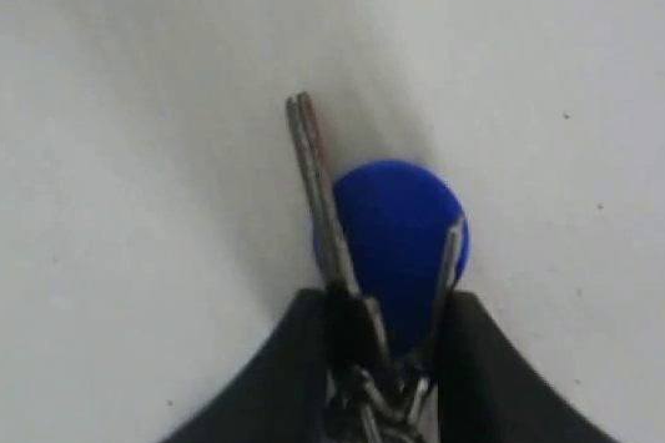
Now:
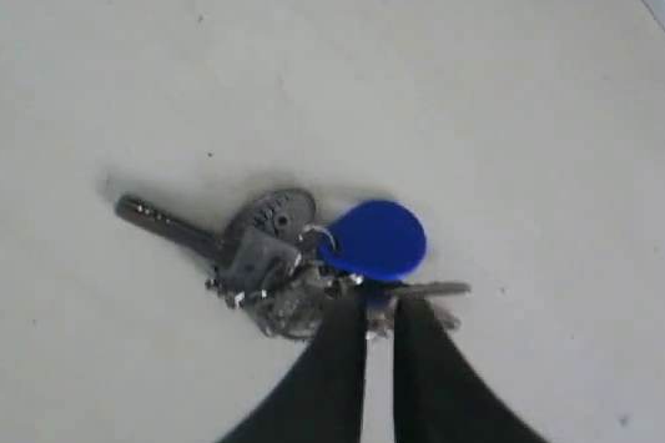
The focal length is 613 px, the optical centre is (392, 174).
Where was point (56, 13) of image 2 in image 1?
out of view
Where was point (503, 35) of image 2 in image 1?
out of view
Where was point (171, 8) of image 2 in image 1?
out of view
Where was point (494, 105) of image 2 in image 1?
out of view
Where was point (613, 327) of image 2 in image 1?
out of view
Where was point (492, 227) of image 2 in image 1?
out of view
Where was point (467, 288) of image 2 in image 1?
out of view
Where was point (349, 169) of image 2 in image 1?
out of view
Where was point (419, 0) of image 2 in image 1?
out of view
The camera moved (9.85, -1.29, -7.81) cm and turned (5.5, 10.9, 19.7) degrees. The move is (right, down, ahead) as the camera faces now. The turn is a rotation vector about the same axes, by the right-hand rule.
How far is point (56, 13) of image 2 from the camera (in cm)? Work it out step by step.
Same point in image 1: out of view, so can't triangulate
Depth: about 19.8 cm
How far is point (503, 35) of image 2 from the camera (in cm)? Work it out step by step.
Same point in image 1: out of view, so can't triangulate
Depth: about 23.6 cm
